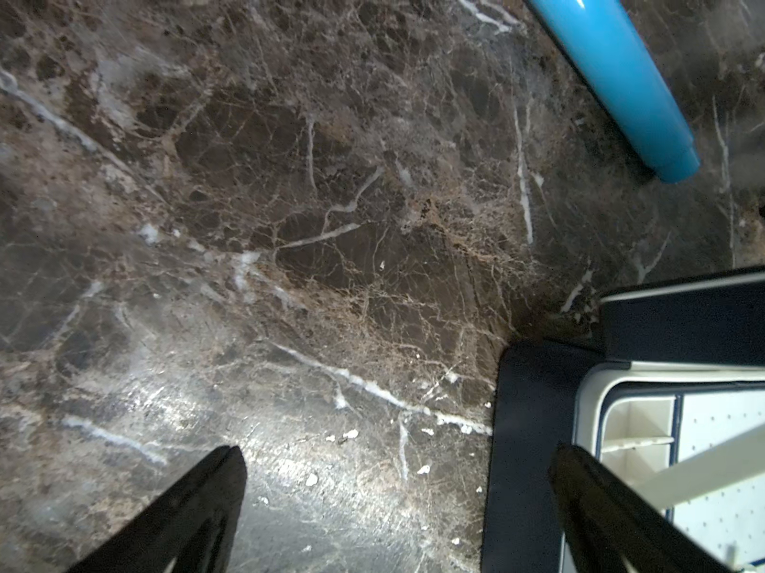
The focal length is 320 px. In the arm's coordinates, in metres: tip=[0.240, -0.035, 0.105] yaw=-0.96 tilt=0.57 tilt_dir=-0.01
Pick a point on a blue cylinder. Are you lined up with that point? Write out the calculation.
Blue cylinder: at (616, 84)
Going straight down, the gripper lands at: (340, 370)
Gap right in the picture: about 0.179 m
Gap up in the picture: about 0.168 m
Picture right, in the arm's axes = (cos(yaw), sin(yaw)) = (cos(-0.96), sin(-0.96)) = (0.574, -0.819)
Picture up, in the arm's axes = (-sin(yaw), cos(yaw)) = (0.819, 0.574)
Move = gap right * picture right + gap up * picture up = 0.179 * (0.574, -0.819) + 0.168 * (0.819, 0.574) = (0.240, -0.050) m
Goal = tip + move = (0.240, -0.035) + (0.240, -0.050) = (0.480, -0.085) m
Distance to move = sqrt(0.240^2 + (-0.050)^2) = 0.245 m
Lined up (within 0.02 m)? 0.245 >= 0.02, so no
